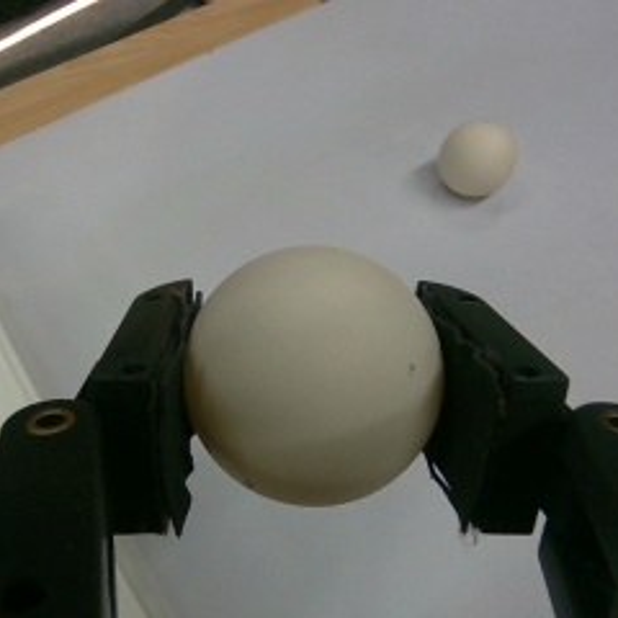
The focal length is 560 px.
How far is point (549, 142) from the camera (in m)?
0.34
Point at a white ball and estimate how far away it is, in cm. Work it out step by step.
Position in the image: (477, 158)
Opposite edges: (439, 159), (516, 159)
Apparent span = 516 − 439 = 77 px
Physical span ≈ 3.9 cm
Depth = focal length × physical span ÷ apparent span = 560 × 3.9 ÷ 77 = 28.4 cm
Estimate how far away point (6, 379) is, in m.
0.26
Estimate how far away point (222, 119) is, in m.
0.37
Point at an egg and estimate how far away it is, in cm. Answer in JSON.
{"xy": [315, 379], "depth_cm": 7.9}
